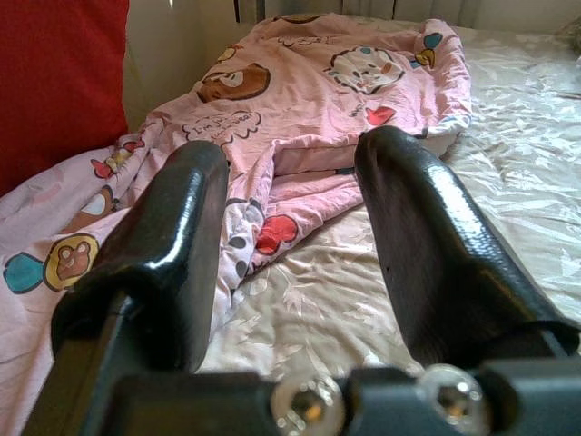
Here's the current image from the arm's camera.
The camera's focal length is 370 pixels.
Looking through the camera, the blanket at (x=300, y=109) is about 29.9 in away.
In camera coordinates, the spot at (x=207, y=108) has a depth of 30.5 in.
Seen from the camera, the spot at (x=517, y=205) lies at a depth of 23.2 in.
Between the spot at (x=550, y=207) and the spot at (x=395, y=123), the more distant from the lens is the spot at (x=395, y=123).
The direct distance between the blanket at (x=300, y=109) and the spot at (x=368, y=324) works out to 19.2 in.
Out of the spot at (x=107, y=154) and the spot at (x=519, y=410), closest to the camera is the spot at (x=519, y=410).
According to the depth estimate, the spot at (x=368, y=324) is 17.3 in from the camera.
